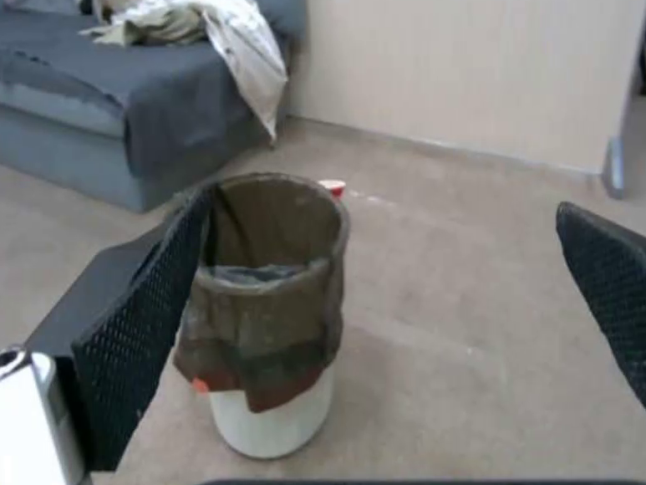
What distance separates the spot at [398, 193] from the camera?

123 centimeters.

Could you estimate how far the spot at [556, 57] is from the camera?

125 centimeters.

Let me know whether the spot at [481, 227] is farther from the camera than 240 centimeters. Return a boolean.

False

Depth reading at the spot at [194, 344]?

52 centimeters.

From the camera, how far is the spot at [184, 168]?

121 centimeters.

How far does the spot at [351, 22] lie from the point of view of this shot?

148 centimeters.

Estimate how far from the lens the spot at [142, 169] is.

106 centimeters.

